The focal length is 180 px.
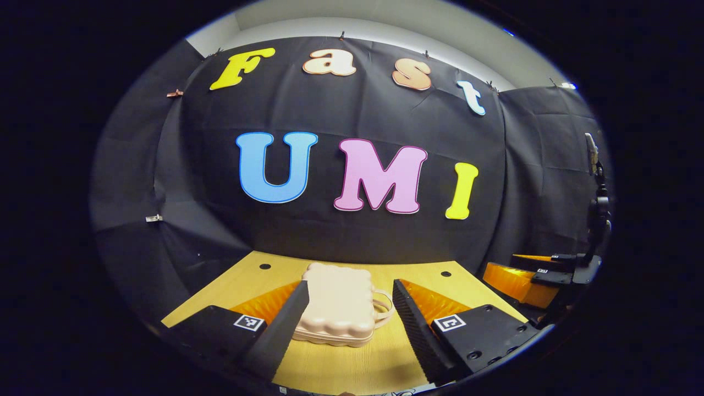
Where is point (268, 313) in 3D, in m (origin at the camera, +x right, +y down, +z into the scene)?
(-0.056, 0.084, 0.084)

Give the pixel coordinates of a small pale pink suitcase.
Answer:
[340,304]

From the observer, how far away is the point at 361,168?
69.6 cm

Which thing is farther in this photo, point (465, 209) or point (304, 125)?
point (465, 209)

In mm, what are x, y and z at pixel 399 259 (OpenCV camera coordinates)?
(246, 345, 854)

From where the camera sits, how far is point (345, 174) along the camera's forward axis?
2.286ft

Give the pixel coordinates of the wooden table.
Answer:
(352, 363)

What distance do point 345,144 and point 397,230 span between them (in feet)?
1.608

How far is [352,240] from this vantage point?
798mm

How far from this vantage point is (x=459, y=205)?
78.6 cm

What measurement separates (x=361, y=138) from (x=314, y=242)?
1.854ft

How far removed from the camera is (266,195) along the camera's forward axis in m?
0.670

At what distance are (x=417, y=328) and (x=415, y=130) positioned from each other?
79.3 cm

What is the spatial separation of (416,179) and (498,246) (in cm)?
78.4

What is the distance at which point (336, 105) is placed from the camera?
0.629 m

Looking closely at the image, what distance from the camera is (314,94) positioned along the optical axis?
61.0 centimetres

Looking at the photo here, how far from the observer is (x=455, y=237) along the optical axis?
82.4 centimetres

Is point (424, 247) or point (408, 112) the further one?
point (424, 247)
